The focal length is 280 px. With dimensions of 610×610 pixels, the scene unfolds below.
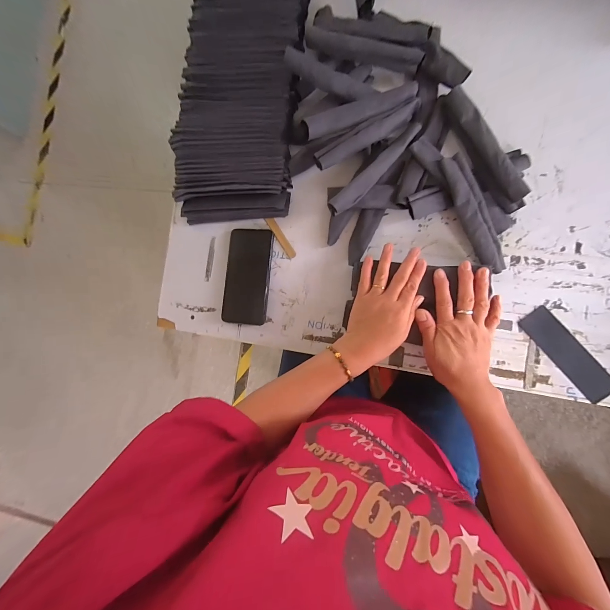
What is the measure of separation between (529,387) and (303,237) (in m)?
0.42

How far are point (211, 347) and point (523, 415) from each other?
4.416 feet

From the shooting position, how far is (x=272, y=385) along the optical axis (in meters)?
0.39

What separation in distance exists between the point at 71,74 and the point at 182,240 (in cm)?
189.0

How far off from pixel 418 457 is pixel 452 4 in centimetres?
68.5

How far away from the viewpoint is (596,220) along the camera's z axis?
0.41 metres

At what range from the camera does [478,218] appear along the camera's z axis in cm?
41.1

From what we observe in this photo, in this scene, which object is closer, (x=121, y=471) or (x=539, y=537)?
(x=121, y=471)

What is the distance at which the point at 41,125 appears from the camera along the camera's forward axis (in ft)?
5.56

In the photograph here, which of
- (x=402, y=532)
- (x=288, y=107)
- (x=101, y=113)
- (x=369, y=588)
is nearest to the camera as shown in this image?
(x=369, y=588)

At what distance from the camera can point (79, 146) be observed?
168.0cm

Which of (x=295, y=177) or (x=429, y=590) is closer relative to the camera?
(x=429, y=590)

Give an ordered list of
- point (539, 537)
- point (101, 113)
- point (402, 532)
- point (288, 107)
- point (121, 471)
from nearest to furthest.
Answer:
1. point (402, 532)
2. point (121, 471)
3. point (539, 537)
4. point (288, 107)
5. point (101, 113)

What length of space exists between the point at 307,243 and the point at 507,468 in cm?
40.7

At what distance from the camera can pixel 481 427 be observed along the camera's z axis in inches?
13.89

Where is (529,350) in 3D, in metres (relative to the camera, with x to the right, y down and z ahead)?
(0.336, 0.068, 0.417)

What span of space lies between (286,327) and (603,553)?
1.57m

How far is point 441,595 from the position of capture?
0.18 meters

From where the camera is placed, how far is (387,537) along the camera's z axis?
20.5cm

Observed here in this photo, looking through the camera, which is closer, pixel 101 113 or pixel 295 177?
pixel 295 177

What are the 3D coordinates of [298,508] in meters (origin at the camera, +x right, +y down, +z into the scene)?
(-0.005, 0.153, 0.210)

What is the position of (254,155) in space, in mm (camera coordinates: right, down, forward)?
(-81, -241, 450)

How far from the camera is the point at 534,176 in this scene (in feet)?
1.39
